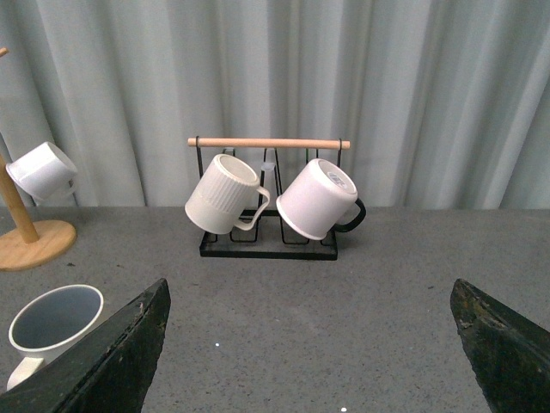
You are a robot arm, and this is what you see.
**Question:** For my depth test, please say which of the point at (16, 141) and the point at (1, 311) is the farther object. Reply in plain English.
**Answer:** That would be the point at (16, 141).

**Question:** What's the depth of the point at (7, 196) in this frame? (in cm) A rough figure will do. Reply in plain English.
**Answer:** Depth: 53cm.

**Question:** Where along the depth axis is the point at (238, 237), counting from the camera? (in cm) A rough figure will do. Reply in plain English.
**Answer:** Roughly 61cm.

